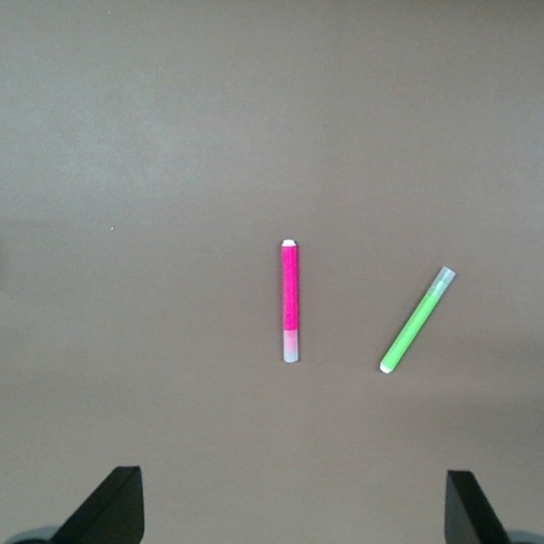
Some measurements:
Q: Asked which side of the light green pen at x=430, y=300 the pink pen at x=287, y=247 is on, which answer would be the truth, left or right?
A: left
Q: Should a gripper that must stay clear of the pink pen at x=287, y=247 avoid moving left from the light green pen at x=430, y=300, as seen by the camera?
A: yes
